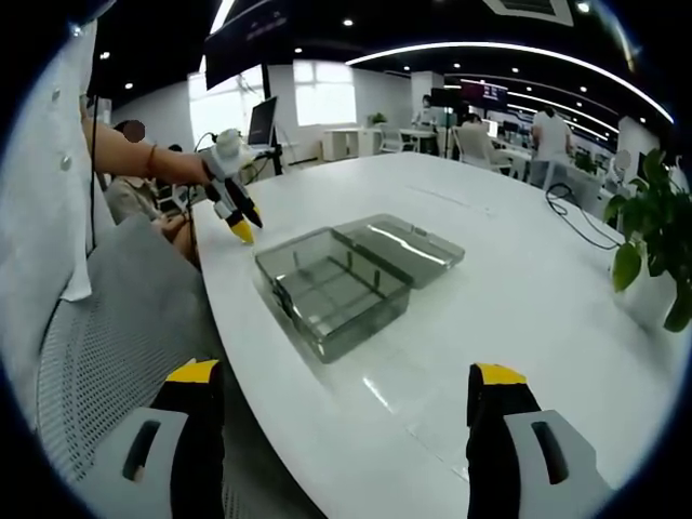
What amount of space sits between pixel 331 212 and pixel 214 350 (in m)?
0.360

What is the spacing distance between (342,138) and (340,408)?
5.079 metres

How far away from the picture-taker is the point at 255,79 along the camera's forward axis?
324.6 centimetres

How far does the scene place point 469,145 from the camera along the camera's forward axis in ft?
5.468

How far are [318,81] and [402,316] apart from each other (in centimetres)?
562.7

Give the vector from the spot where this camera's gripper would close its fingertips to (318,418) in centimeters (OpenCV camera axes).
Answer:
(-2.7, 6.4, 3.0)

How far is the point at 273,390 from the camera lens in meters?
0.176

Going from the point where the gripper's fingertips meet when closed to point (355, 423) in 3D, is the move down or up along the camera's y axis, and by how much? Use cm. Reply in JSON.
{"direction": "down", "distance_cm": 6.5}

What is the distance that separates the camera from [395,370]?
7.50 inches

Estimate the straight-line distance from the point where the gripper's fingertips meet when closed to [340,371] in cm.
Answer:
7.7

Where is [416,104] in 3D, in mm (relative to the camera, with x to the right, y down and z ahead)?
(1774, -4091, 4588)

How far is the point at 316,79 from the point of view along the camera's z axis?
3869mm

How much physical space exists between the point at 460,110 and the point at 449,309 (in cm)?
369.6

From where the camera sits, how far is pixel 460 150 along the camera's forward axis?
6.032 ft

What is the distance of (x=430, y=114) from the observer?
3.249 metres

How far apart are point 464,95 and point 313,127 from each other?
11.529 feet

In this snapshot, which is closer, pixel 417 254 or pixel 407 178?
pixel 417 254

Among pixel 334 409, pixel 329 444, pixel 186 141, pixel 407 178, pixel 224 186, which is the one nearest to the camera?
pixel 329 444

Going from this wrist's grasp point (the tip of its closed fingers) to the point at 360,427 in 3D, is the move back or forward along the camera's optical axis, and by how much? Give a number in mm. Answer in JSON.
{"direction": "forward", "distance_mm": 23}

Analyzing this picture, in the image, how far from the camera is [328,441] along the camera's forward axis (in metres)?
0.139

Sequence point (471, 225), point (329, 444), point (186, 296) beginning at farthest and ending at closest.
1. point (471, 225)
2. point (186, 296)
3. point (329, 444)

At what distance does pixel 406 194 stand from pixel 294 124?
189.40 inches

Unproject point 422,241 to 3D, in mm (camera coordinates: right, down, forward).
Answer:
(111, -34, 324)

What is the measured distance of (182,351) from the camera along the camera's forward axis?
0.599ft

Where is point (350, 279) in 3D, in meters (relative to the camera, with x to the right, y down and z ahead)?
(0.005, 0.019, 0.298)

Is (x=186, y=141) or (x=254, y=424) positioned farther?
(x=186, y=141)

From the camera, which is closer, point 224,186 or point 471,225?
point 224,186
